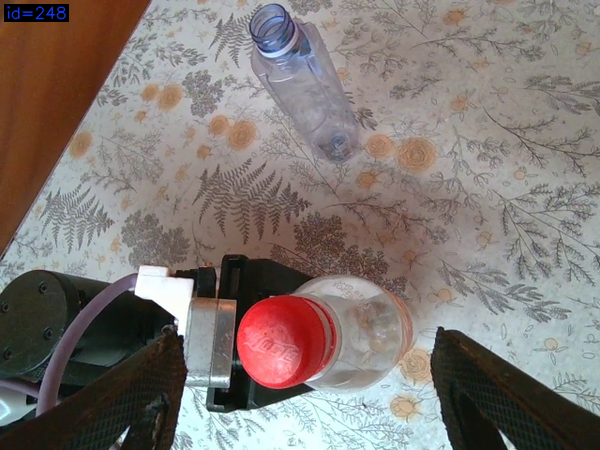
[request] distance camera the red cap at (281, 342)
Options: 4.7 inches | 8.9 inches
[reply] 4.7 inches
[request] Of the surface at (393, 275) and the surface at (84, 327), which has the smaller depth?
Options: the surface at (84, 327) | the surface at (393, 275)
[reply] the surface at (84, 327)
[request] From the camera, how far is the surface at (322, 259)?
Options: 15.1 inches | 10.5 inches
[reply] 15.1 inches
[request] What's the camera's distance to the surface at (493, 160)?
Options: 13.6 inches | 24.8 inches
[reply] 13.6 inches
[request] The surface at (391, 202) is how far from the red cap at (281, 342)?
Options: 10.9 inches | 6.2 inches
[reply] 10.9 inches
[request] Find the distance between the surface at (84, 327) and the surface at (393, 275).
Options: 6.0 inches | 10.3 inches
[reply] 10.3 inches
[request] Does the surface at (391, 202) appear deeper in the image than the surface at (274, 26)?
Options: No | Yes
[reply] Yes
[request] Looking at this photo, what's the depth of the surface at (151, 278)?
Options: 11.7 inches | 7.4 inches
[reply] 7.4 inches
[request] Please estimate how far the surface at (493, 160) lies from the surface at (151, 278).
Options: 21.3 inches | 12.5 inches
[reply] 12.5 inches
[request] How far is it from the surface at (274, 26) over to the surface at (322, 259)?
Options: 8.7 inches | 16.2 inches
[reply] 8.7 inches
